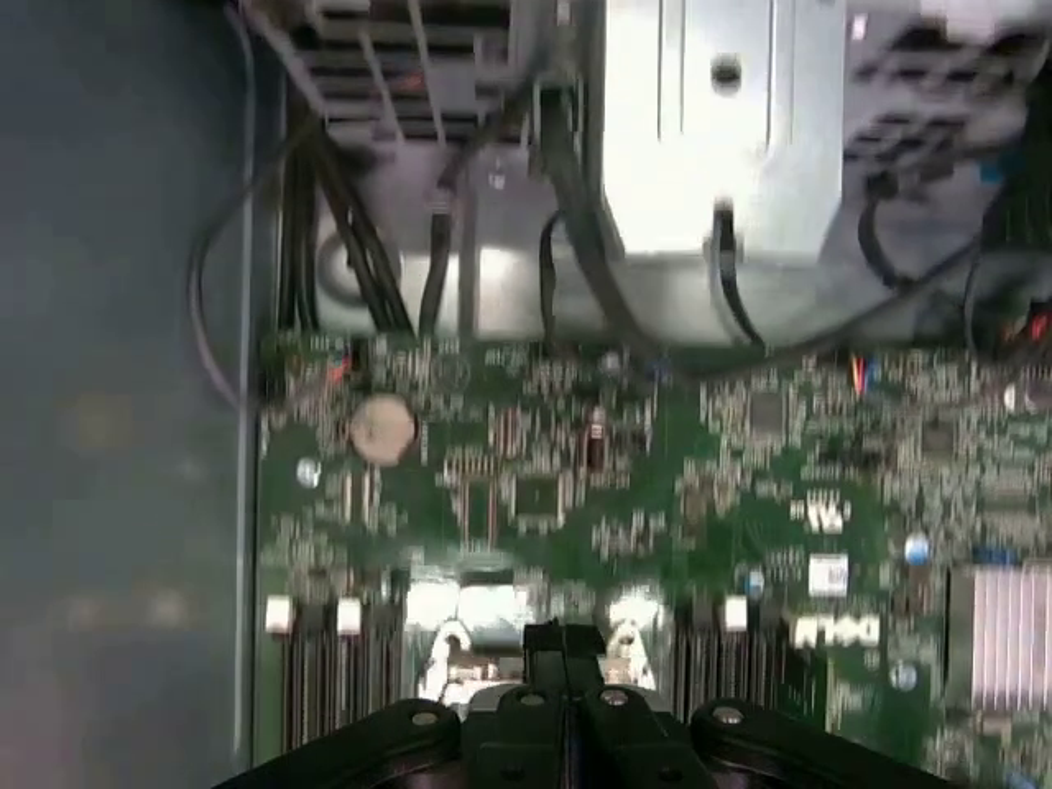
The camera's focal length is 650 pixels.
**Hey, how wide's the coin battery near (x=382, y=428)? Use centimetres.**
2.0 centimetres.

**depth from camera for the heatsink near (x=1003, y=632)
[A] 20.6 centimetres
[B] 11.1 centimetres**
A

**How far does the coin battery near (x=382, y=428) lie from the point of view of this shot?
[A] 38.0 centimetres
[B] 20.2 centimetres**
B

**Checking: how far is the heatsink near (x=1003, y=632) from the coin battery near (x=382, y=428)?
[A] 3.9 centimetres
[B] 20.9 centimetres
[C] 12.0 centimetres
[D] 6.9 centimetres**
B

